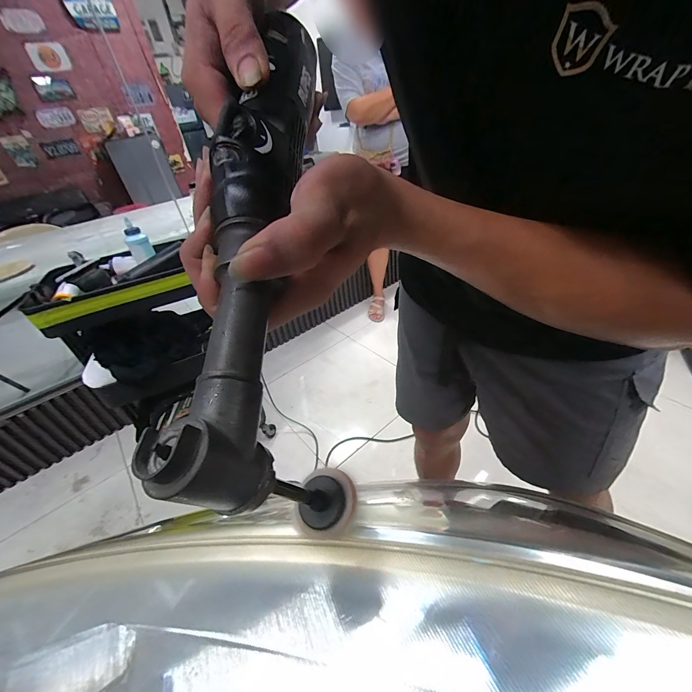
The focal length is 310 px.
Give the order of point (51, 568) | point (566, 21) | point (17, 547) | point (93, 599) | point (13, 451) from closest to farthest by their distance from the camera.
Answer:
point (566, 21) → point (93, 599) → point (51, 568) → point (17, 547) → point (13, 451)

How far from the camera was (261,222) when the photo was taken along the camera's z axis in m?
0.145

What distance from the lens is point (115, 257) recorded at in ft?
3.103

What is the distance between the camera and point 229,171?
14.9cm

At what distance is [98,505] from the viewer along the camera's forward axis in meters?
1.196

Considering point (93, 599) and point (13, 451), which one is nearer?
point (93, 599)

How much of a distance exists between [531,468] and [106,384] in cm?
109.2

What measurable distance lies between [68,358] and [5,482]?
32.30 inches

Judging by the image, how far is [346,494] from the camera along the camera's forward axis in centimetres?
18.3

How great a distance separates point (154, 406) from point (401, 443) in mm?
1039

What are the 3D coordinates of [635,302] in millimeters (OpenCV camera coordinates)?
(187, -28, 197)

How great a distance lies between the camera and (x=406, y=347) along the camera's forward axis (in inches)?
21.68

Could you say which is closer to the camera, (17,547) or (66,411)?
(17,547)

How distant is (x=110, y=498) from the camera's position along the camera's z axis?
1.221 meters

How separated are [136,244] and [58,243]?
88.7 cm

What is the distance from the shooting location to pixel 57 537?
1114 millimetres

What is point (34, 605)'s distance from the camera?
8.17 inches

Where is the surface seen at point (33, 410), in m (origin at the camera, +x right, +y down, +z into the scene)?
(-1.237, 0.253, 1.208)

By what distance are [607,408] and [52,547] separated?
1.681 metres

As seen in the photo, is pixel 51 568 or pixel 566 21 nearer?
pixel 566 21

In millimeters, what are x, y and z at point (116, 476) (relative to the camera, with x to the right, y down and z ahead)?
(-944, 537, 1260)

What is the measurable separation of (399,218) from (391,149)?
1.426 meters

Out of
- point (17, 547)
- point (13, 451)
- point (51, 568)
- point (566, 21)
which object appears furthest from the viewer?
point (13, 451)
